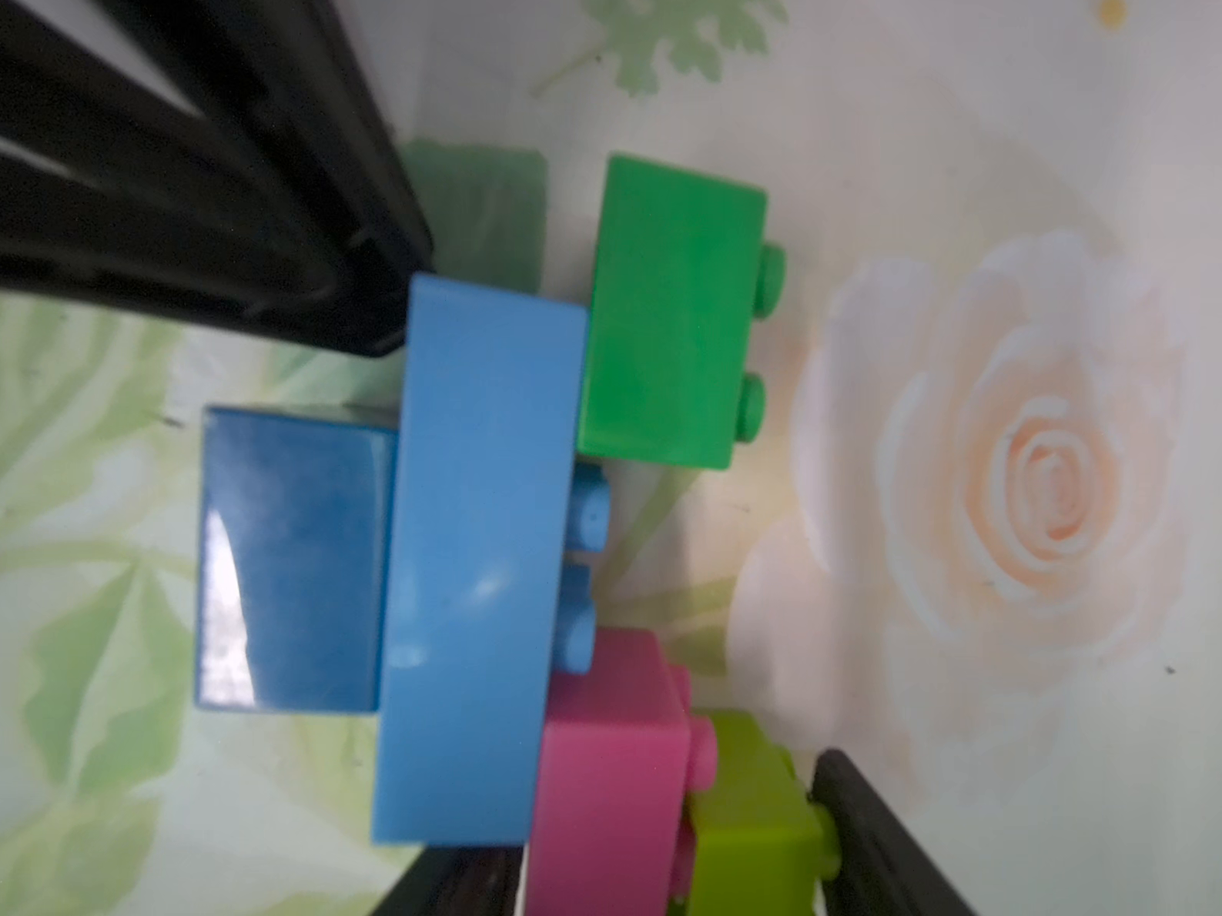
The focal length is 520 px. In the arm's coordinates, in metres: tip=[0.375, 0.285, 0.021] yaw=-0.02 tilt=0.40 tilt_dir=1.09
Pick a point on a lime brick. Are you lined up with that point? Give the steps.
Lime brick: pixel (751, 824)
Spot straight below the gripper: (672, 769)
Gap right in the picture ≈ 0.009 m
Gap up in the picture ≈ 0.003 m
Picture right, in the arm's axes = (cos(yaw), sin(yaw)) = (cos(-0.02), sin(-0.02)) = (1.000, -0.020)
Picture up, in the arm's axes = (-sin(yaw), cos(yaw)) = (0.020, 1.000)
Move = gap right · picture right + gap up · picture up = 0.009 · (1.000, -0.020) + 0.003 · (0.020, 1.000) = (0.009, 0.003) m
Goal = tip + move = (0.375, 0.285) + (0.009, 0.003) = (0.384, 0.288) m
Distance to move = √(0.009² + 0.003²) = 0.009 m
Lined up (within 0.02 m)? 0.009 < 0.02, so yes
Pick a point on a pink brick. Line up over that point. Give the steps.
Pink brick: pixel (608, 783)
Spot straight below the gripper: (672, 769)
Gap right in the picture ≈ -0.012 m
Gap up in the picture ≈ 0.013 m, after correcting for the viewing angle (in raw pixels, the point is below the landing spot)
Picture right, in the arm's axes = (cos(yaw), sin(yaw)) = (cos(-0.02), sin(-0.02)) = (1.000, -0.020)
Picture up, in the arm's axes = (-sin(yaw), cos(yaw)) = (0.020, 1.000)
Move = gap right · picture right + gap up · picture up = -0.012 · (1.000, -0.020) + 0.013 · (0.020, 1.000) = (-0.012, 0.013) m
Goal = tip + move = (0.375, 0.285) + (-0.012, 0.013) = (0.363, 0.298) m
Distance to move = √((-0.012)² + 0.013²) = 0.018 m
Lined up already (within 0.02 m)? 0.018 < 0.02, so yes
